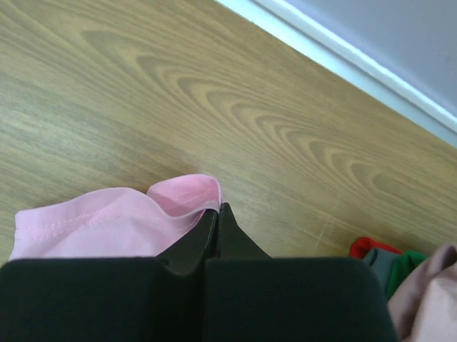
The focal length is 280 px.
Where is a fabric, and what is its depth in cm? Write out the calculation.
Location: (410, 259)
Edge pixels: (386, 285), (417, 252)
Size in the image = √((417 − 386)² + (285 − 252)²) = 45 px
True size ≈ 3.1 cm
Distance = focal length × true size / size in the image = 280 × 3.1 / 45 = 19.3 cm
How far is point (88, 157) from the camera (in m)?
0.180
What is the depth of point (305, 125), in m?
0.215
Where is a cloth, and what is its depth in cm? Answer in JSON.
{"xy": [115, 221], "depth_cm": 18.4}
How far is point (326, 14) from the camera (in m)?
0.209
